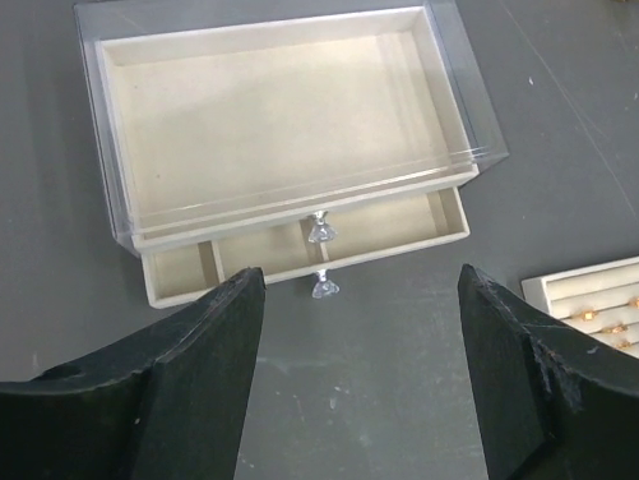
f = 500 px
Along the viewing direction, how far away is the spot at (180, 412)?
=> The depth is 3.4in.
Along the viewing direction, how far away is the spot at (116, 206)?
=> The depth is 11.1in.
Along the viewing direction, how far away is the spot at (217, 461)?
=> The depth is 4.3in.
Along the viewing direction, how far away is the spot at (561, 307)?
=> The depth is 15.2in.
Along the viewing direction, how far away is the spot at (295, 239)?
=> The depth is 14.5in.
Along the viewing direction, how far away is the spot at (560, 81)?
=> The depth is 17.4in.
